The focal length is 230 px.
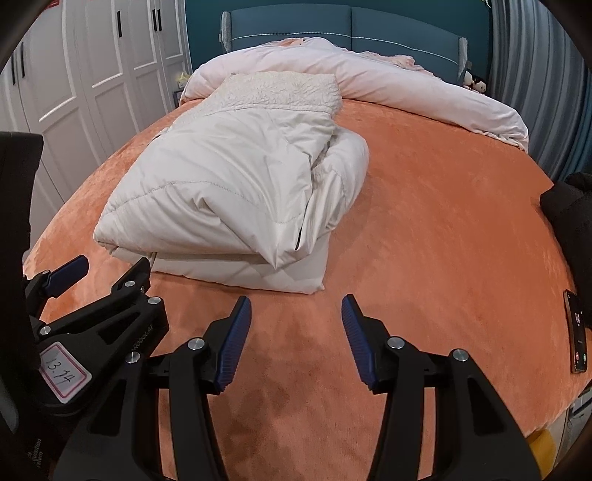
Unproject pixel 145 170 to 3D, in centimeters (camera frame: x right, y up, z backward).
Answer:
(-12.4, 5.8, -15.1)

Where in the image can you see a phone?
(577, 333)

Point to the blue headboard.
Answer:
[333, 22]

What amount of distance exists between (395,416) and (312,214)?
130mm

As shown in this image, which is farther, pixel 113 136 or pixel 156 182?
pixel 113 136

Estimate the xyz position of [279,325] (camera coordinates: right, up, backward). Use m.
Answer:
(-0.014, -0.071, -0.182)

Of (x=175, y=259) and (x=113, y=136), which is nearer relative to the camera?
(x=175, y=259)

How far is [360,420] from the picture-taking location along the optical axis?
12.4 centimetres

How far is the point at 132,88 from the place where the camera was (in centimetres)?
92.3

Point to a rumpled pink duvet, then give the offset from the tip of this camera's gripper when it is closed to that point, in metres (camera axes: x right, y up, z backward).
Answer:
[407, 88], offset (0.402, 0.588, -0.482)

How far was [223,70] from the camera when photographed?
0.716 metres

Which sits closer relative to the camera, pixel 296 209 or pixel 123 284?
pixel 123 284

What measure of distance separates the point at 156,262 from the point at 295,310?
14.3 centimetres

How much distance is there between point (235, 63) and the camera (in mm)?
700

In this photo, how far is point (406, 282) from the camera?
0.204m

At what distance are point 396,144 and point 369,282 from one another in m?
0.365

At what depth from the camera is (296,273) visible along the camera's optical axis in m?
0.185

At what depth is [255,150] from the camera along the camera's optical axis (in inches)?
6.57

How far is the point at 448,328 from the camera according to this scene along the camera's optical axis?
0.166m

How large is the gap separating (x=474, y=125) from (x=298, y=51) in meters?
0.765
